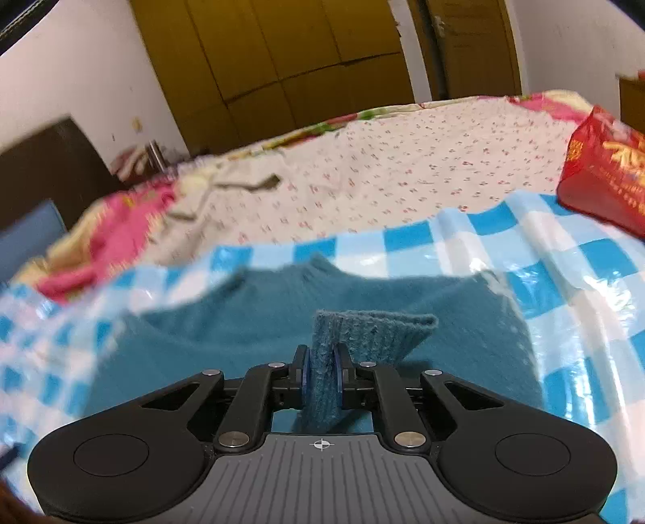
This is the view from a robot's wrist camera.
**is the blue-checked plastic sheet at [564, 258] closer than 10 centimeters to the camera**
no

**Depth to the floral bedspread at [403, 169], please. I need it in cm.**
49.7 centimeters

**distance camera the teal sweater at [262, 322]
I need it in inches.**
10.9 inches

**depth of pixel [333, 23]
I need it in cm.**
136.0 centimeters

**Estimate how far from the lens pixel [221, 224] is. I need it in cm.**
49.9 centimeters

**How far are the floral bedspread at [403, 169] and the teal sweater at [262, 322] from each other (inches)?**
14.9 inches

